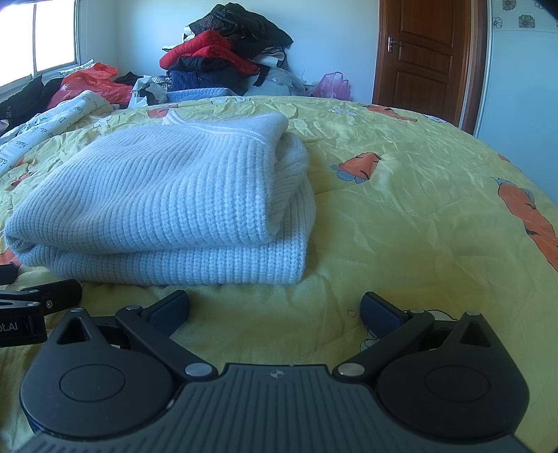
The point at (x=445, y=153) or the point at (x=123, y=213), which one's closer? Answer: The point at (x=123, y=213)
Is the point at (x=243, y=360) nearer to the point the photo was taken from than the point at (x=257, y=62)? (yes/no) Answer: Yes
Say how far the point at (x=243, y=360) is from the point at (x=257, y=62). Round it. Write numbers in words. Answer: One hundred ninety-two centimetres
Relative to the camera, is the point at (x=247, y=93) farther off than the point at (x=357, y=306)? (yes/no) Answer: Yes
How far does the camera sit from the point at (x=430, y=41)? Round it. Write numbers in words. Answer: One hundred forty-six centimetres
